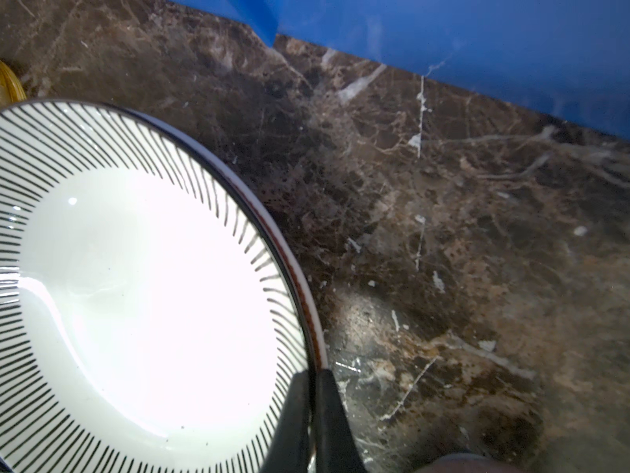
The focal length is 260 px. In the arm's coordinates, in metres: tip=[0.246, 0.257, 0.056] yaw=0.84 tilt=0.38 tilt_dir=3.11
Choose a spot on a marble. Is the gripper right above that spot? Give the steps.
Marble: at (485, 232)
Spot straight below the gripper: (333, 321)
Offset right in the image: about 0.067 m
Offset up in the image: about 0.047 m
Image right, in the arm's axes = (cos(yaw), sin(yaw)) = (cos(0.84), sin(0.84)) = (0.667, 0.745)
Image up, in the arm's axes = (-sin(yaw), cos(yaw)) = (-0.745, 0.667)
Move = offset right * image right + offset up * image up = 0.067 * (0.667, 0.745) + 0.047 * (-0.745, 0.667) = (0.010, 0.081) m
Goal = tip + move = (0.246, 0.257) + (0.010, 0.081) = (0.256, 0.338) m
Distance to move = sqrt(0.010^2 + 0.081^2) = 0.082 m
Lined up (within 0.02 m)? 0.082 >= 0.02, so no
